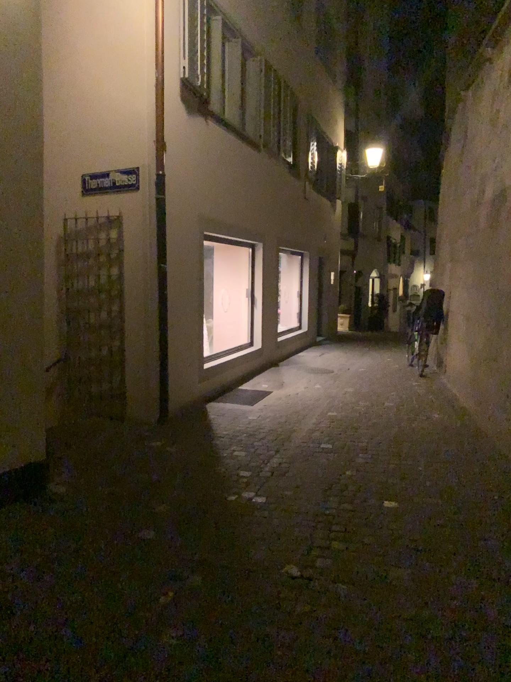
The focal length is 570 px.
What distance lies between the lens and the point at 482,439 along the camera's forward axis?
16.4 ft

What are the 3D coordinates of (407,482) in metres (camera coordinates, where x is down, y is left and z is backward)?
(1.08, -1.12, -4.14)

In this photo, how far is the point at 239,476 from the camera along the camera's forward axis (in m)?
4.35

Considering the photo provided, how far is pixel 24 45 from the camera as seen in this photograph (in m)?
3.59

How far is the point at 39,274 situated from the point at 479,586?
10.9 ft

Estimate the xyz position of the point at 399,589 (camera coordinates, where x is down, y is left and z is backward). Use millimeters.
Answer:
(1262, -717, -2811)

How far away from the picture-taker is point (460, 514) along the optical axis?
11.9 feet

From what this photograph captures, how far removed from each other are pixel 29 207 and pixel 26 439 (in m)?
1.56

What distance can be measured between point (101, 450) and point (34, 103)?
8.60 feet

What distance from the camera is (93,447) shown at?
4.67m

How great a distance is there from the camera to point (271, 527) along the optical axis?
353cm

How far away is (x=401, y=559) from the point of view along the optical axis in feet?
10.1

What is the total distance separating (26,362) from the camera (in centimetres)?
383

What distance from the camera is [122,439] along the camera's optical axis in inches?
192

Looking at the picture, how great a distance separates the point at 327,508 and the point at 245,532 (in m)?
0.62

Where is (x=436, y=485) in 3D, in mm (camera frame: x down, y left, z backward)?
(1084, -1305, -4070)
